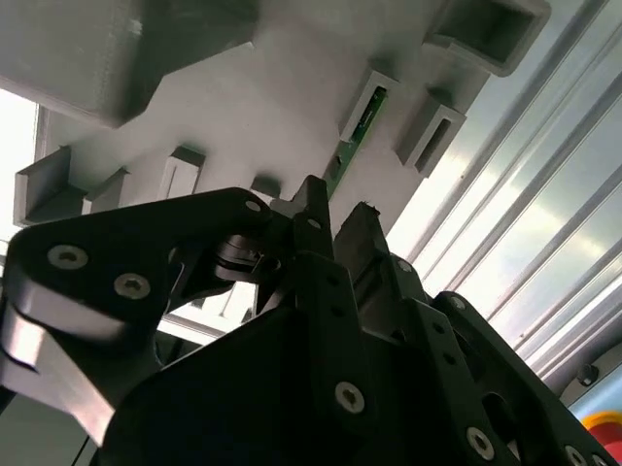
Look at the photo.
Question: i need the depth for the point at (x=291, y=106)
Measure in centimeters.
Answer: 20.1cm

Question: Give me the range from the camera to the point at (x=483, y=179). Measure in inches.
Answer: 9.0in

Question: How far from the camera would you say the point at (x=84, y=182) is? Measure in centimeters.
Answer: 22.7cm

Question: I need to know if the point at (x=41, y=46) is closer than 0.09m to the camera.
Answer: yep

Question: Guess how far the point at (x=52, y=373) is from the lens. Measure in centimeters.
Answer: 6.7cm

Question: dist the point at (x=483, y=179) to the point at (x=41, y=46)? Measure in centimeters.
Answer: 22.2cm

